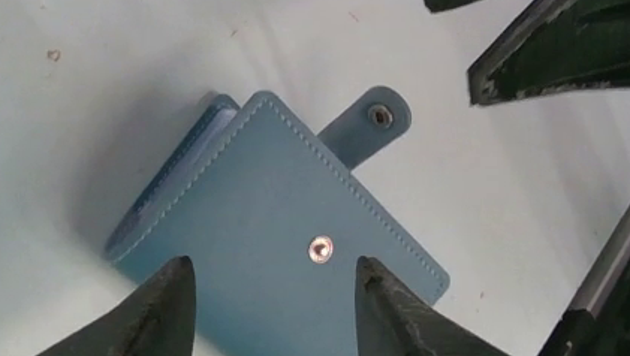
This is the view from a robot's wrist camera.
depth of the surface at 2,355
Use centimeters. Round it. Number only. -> 18
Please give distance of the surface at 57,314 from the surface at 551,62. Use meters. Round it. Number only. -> 0.16
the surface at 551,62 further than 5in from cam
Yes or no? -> yes
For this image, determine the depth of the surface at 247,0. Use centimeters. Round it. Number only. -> 26
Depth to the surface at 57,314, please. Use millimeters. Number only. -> 191
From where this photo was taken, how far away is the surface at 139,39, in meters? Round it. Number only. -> 0.22
